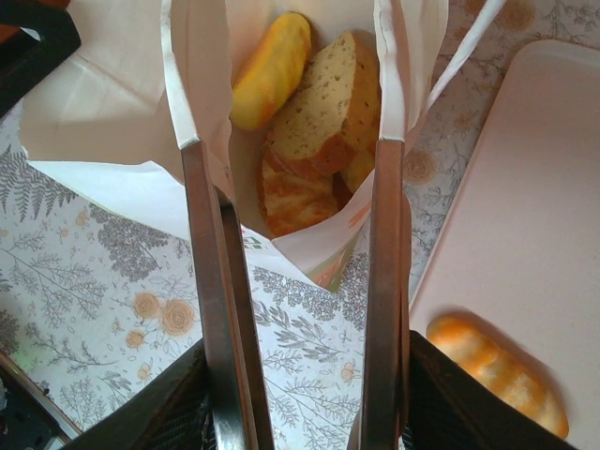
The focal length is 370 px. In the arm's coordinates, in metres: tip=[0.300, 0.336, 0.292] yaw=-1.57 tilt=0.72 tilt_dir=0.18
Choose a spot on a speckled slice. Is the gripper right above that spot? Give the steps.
Speckled slice: pixel (328, 102)
Where the gripper would land: (352, 326)
Gap right in the image ≈ -0.002 m
Gap up in the image ≈ 0.151 m
Image right, in the arm's axes = (cos(yaw), sin(yaw)) = (cos(-1.57), sin(-1.57)) = (0.001, -1.000)
Image up, in the arm's axes = (-sin(yaw), cos(yaw)) = (1.000, 0.001)
Move = gap right × image right + gap up × image up = -0.002 × (0.001, -1.000) + 0.151 × (1.000, 0.001) = (0.151, 0.002) m
Goal = tip + move = (0.300, 0.336) + (0.151, 0.002) = (0.451, 0.338) m
Length of the move = √(0.151² + 0.002²) = 0.151 m
Lined up (within 0.02 m)? 0.151 ≥ 0.02, so no
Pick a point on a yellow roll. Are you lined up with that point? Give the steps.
Yellow roll: pixel (272, 70)
Where the gripper would land: (352, 326)
Gap right in the image ≈ -0.038 m
Gap up in the image ≈ 0.169 m
Image right, in the arm's axes = (cos(yaw), sin(yaw)) = (cos(-1.57), sin(-1.57)) = (0.001, -1.000)
Image up, in the arm's axes = (-sin(yaw), cos(yaw)) = (1.000, 0.001)
Move = gap right × image right + gap up × image up = -0.038 × (0.001, -1.000) + 0.169 × (1.000, 0.001) = (0.169, 0.038) m
Goal = tip + move = (0.300, 0.336) + (0.169, 0.038) = (0.469, 0.374) m
Length of the move = √(0.169² + 0.038²) = 0.173 m
Lined up (within 0.02 m)? 0.173 ≥ 0.02, so no
